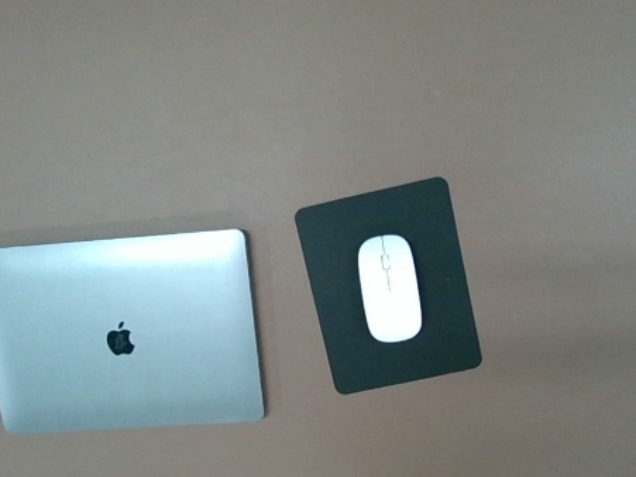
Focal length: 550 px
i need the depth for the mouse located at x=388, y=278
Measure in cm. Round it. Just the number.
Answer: 56
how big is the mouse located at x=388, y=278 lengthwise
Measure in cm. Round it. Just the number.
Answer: 11
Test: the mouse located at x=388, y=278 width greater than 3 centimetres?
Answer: Yes.
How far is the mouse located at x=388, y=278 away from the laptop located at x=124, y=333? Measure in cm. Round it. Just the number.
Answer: 30
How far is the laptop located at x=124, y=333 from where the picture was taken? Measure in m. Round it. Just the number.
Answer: 0.60
